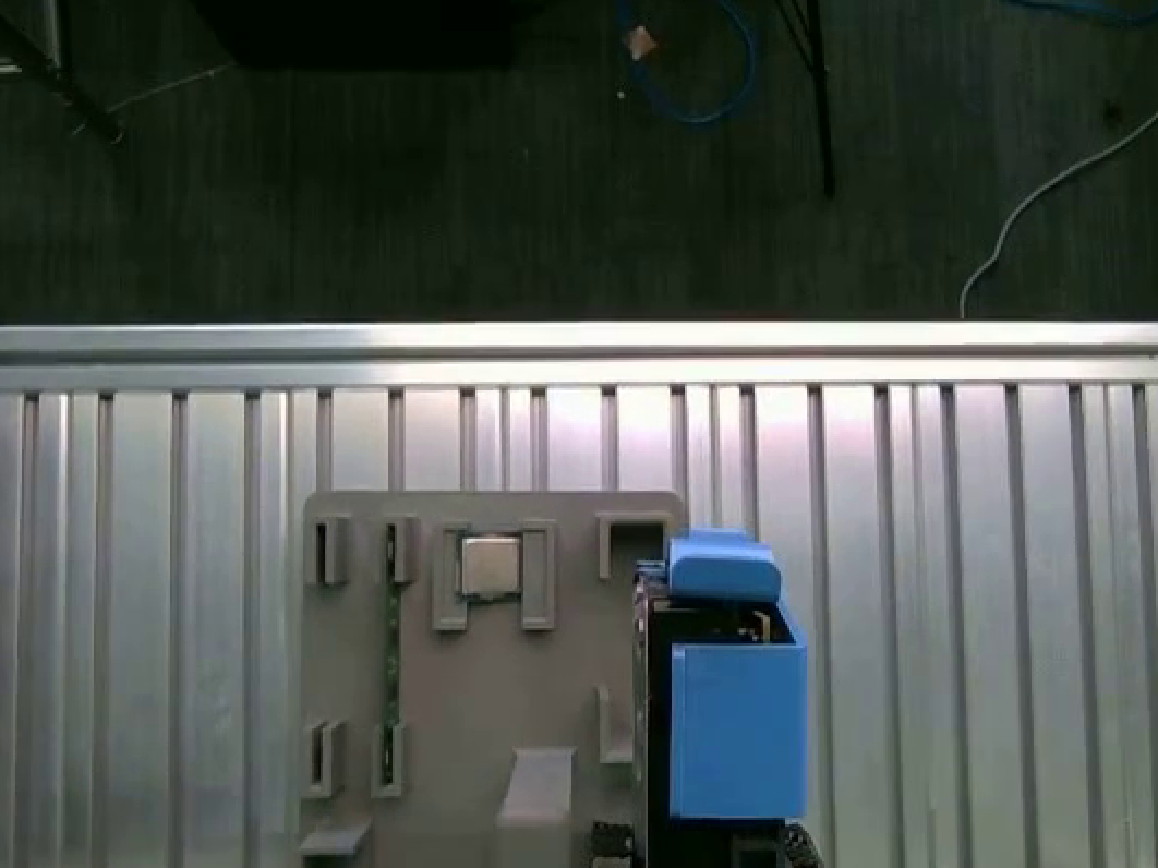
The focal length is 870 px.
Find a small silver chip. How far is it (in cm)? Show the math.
Position in the image: (487, 555)
Opposite edges: (490, 537), (490, 598)
Size in pixels = 598 - 537 = 61 px
Actual size ≈ 3.3 cm
Depth = focal length × actual size / size in pixels = 870 × 3.3 / 61 = 47.1 cm
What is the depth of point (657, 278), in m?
1.320
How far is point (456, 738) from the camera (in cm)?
46.6
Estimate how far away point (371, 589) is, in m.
0.466
